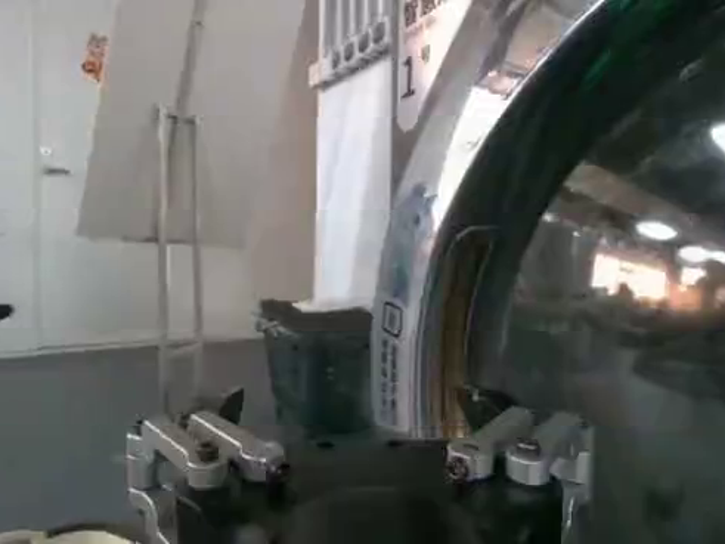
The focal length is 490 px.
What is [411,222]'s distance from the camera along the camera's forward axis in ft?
1.109

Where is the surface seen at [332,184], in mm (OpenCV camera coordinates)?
(-127, -368, 2062)

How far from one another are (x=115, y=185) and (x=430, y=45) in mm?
1098

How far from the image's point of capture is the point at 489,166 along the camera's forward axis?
0.309m

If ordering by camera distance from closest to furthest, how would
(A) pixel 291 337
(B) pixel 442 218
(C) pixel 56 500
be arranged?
(B) pixel 442 218, (C) pixel 56 500, (A) pixel 291 337

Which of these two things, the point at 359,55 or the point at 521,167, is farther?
the point at 359,55

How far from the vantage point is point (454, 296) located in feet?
1.111

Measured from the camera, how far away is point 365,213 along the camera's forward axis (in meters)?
1.842

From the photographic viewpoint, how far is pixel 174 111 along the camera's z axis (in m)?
1.308

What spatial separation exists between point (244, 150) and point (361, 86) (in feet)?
2.020

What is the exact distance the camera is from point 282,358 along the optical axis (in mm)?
1742

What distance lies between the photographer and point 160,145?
4.257 ft

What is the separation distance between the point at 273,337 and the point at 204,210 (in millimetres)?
551

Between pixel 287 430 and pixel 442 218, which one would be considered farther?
pixel 287 430

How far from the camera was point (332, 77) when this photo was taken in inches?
79.90

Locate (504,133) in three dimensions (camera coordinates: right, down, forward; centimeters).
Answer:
(8.4, -8.3, 30.0)

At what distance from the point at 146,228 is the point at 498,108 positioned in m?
1.255

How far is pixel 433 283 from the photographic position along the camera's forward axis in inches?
13.05

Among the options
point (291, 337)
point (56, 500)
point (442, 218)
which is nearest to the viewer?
point (442, 218)

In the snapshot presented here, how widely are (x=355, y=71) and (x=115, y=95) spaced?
99.6 cm

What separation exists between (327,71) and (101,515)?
176.7cm

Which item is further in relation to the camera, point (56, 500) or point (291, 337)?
point (291, 337)

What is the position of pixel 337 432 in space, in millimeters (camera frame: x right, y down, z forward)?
(-90, 563, 1707)
